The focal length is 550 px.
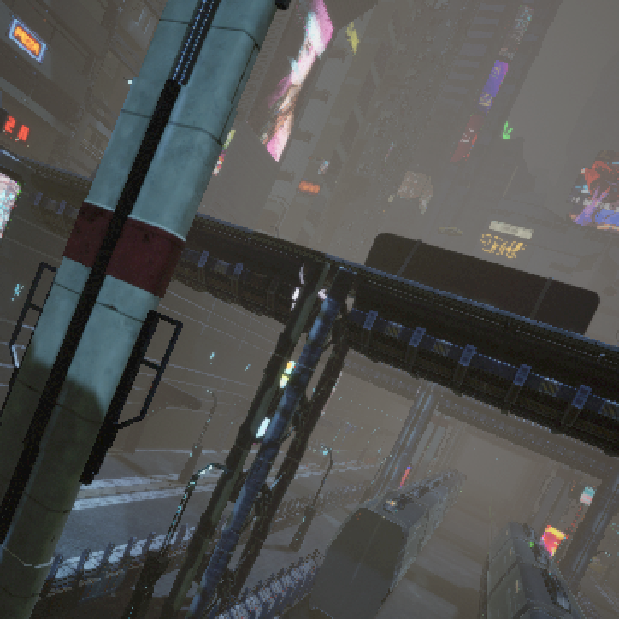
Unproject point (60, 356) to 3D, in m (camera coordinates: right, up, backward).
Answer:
(-4.54, -0.86, -9.41)

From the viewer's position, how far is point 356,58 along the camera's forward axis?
86464 millimetres

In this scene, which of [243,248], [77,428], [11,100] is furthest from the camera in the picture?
[11,100]

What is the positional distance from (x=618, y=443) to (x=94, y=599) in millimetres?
14714

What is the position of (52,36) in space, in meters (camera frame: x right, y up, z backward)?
(-14.33, 14.76, -30.93)

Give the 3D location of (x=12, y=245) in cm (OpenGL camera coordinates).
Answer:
(-1179, 250, -2083)

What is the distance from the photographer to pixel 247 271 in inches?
679

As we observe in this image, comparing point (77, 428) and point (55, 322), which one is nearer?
point (77, 428)

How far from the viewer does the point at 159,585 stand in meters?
17.4

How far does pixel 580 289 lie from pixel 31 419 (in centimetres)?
1745

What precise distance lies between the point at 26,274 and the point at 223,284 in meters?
10.1

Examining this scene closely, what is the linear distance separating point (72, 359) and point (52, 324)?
89 cm

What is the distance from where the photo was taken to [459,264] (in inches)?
830

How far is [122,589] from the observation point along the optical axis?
1597cm

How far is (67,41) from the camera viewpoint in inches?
1260

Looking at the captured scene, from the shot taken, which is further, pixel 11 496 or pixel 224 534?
pixel 224 534

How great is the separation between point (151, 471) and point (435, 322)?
21.3m

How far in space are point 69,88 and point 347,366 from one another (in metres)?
28.3

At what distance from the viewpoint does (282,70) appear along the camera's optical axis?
8628cm

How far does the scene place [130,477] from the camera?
89.0ft

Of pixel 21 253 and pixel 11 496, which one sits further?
pixel 21 253

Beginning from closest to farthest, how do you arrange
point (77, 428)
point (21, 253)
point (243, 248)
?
1. point (77, 428)
2. point (243, 248)
3. point (21, 253)

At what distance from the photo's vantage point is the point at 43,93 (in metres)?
31.4
